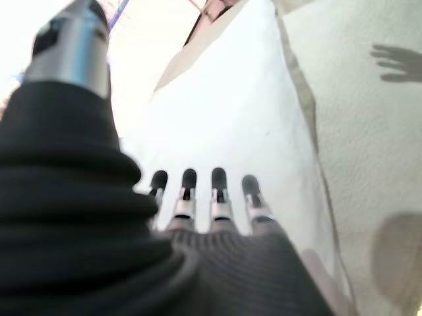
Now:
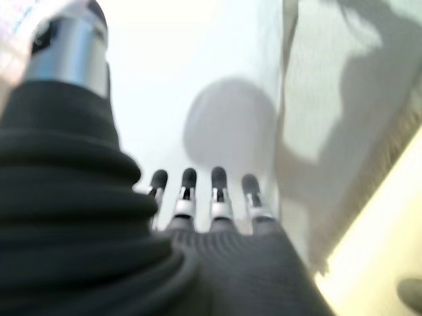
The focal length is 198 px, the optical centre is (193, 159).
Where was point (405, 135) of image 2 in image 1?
out of view
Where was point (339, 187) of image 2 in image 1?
[389, 269]
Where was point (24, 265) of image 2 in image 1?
on the gripper
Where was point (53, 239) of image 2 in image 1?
on the gripper
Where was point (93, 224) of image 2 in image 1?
on the gripper
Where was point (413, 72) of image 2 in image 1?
out of view
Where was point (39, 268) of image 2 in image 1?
on the gripper
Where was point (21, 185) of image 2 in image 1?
on the gripper
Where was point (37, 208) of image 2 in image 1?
on the gripper
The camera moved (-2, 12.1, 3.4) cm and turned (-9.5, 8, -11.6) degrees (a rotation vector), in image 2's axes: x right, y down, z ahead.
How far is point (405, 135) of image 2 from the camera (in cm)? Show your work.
Same point in image 1: out of view, so can't triangulate
Estimated depth ≈ 31.7 cm
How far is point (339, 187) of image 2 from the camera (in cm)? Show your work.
Same point in image 1: (389, 269)
Lens distortion: too large to triangulate
Estimated depth ≈ 33.1 cm
